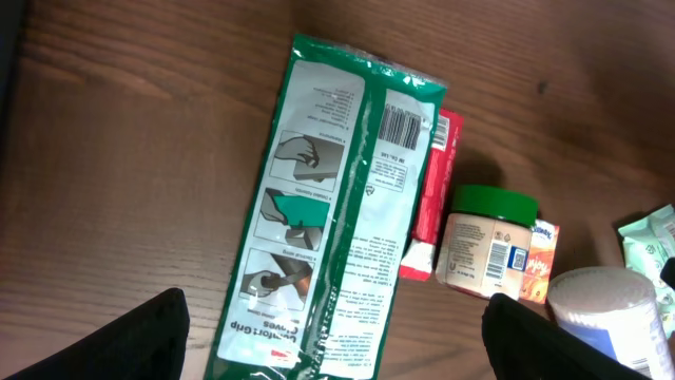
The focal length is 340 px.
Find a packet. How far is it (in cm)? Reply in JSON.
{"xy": [301, 330], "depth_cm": 26.4}
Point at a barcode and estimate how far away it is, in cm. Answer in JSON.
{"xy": [399, 127], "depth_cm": 28.9}
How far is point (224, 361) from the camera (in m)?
0.257
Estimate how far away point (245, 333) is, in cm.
25.8
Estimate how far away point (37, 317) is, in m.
0.235
